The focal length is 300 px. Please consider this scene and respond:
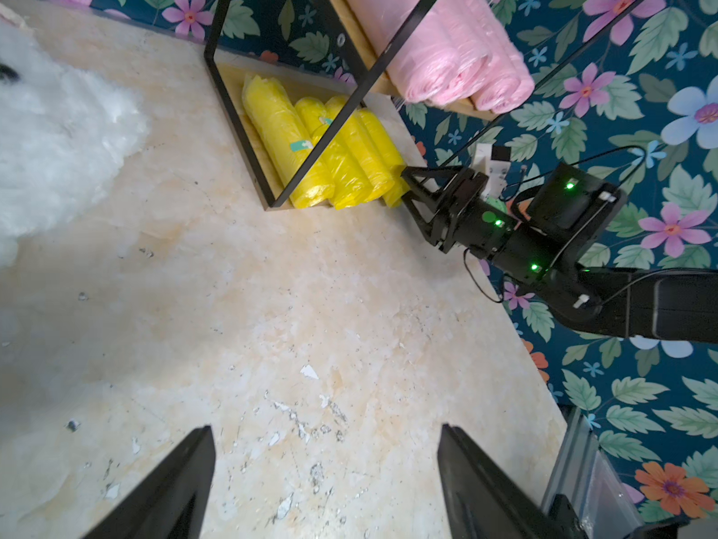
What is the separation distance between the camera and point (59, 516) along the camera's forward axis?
155 mm

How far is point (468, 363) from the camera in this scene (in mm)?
470

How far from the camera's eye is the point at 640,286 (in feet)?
0.922

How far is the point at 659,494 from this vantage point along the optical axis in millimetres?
597

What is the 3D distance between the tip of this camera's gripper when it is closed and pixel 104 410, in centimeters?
18.8

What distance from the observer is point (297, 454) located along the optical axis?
0.836ft

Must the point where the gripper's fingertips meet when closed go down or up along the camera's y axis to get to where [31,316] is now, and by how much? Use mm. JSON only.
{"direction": "up", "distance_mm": 22}

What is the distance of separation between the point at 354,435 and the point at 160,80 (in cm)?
41.1

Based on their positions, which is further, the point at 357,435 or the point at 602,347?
the point at 602,347

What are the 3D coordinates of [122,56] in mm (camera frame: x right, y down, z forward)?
(-252, -211, 299)

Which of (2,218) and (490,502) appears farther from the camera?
(2,218)

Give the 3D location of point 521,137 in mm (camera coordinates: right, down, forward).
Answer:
(313, -242, 624)

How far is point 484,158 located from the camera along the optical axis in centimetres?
38.6

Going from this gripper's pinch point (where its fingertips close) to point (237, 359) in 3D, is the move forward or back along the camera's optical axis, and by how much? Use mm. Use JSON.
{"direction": "forward", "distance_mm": 159}

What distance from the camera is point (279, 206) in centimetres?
33.3

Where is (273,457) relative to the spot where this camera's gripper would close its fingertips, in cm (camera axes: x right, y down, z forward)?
(-6.3, 9.4, 14.7)

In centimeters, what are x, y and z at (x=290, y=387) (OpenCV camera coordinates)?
(-6.6, 10.3, 27.4)

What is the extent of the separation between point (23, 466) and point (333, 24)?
0.335m

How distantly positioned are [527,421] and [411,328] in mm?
271

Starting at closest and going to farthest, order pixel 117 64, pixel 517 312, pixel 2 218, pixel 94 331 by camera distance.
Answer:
pixel 2 218 < pixel 94 331 < pixel 117 64 < pixel 517 312

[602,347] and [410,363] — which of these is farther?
[602,347]

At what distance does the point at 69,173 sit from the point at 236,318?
152mm

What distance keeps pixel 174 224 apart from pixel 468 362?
1.401 ft

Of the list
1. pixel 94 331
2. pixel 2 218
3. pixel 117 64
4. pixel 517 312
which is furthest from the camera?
pixel 517 312

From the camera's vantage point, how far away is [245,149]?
33.9 centimetres

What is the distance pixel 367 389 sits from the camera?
331mm

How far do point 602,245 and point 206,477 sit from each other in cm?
69.8
